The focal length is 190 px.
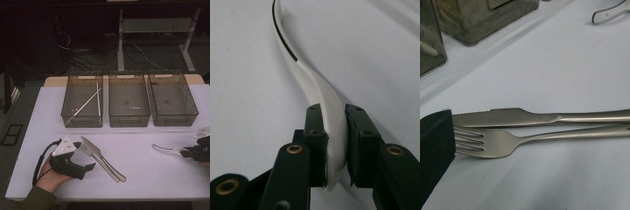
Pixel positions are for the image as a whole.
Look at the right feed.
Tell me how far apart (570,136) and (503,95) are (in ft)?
0.239

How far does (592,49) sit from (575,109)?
4.21 inches

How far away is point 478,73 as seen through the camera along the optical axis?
20.1cm

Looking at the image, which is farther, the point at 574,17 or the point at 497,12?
the point at 574,17

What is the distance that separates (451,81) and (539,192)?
133 millimetres

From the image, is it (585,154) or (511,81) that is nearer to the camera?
(585,154)

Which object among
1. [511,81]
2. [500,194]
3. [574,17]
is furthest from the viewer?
[574,17]

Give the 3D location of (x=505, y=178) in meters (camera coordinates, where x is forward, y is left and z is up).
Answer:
(0.133, 0.014, -0.052)

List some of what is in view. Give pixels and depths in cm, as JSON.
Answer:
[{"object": "fork", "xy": [490, 143], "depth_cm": 14.7}]

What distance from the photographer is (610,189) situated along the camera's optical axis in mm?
133

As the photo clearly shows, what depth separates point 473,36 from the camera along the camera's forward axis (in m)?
0.220

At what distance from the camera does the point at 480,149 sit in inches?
5.67

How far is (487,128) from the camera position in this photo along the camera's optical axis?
15.8 cm

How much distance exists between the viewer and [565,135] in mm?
154

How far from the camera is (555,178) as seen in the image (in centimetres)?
13.6

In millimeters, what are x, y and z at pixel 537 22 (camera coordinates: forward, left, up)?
(275, -18, 120)

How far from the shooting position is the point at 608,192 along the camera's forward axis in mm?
132

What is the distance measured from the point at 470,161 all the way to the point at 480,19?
6.24 inches
